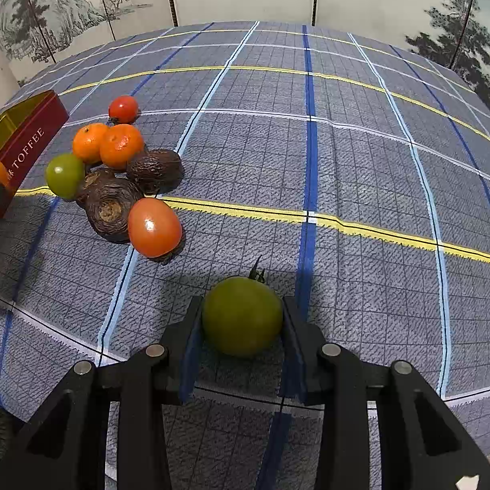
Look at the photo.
the green tomato at column 242, row 315 width across:
36 mm
depth to the green tomato at column 242, row 315:
95 mm
